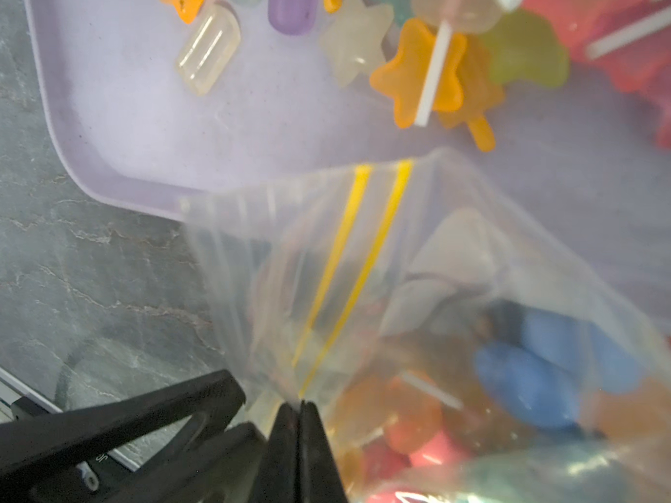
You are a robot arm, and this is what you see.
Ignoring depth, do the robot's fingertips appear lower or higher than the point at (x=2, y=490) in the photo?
higher
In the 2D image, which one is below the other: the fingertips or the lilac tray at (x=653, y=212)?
the fingertips
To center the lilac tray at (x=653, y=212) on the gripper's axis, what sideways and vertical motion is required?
8.2 centimetres right, then 5.9 centimetres up
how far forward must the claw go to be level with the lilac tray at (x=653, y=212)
0.8 centimetres
